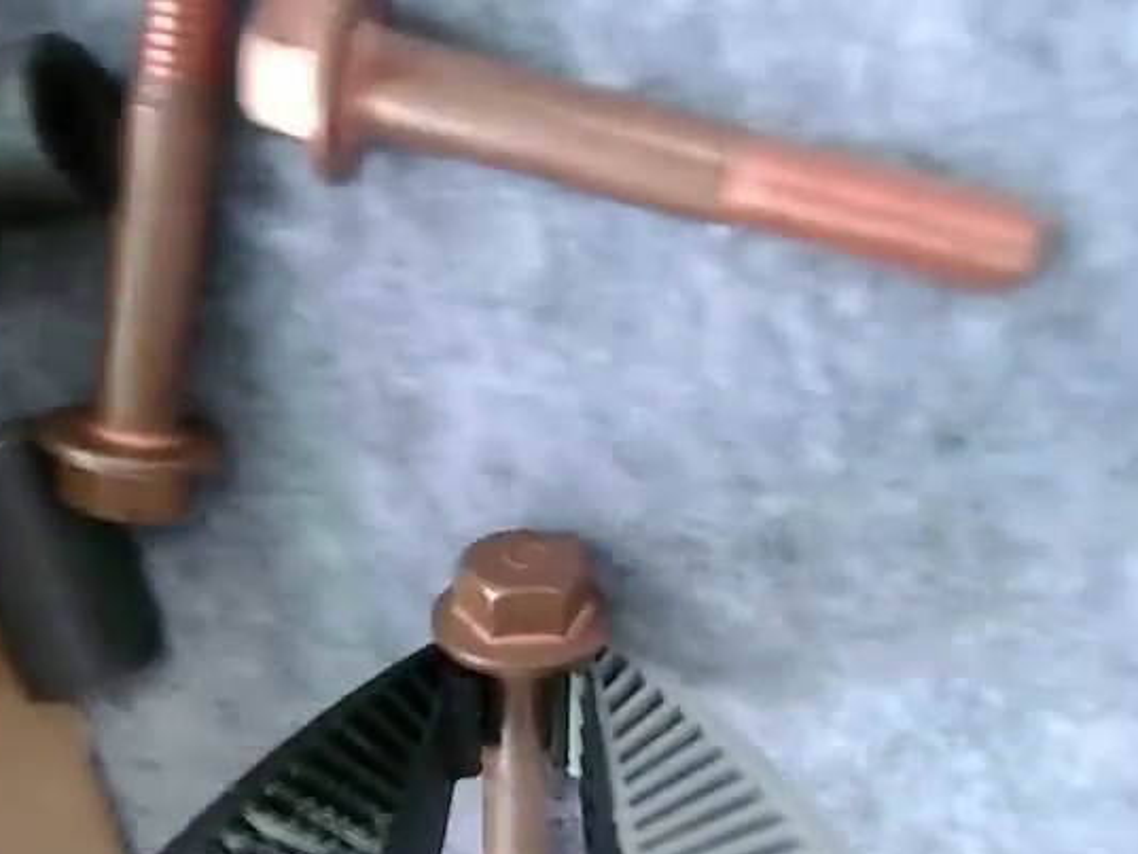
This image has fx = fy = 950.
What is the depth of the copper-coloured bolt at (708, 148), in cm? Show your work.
True span ≈ 7.0 cm
Endpoints: (241, 72), (985, 193)
Span in the image = √((985 - 241)² + (193 - 72)²) = 754 px
Depth = focal length × true span / span in the image = 950 × 7.0 / 754 = 8.8 cm
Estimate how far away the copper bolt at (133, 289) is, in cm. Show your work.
True span ≈ 4.8 cm
Endpoints: (129, 522), (138, 60)
Span in the image = √((138 - 129)² + (522 - 60)²) = 462 px
Depth = focal length × true span / span in the image = 950 × 4.8 / 462 = 9.9 cm
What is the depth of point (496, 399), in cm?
11.1
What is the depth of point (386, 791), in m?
0.095
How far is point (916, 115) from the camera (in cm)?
9.2
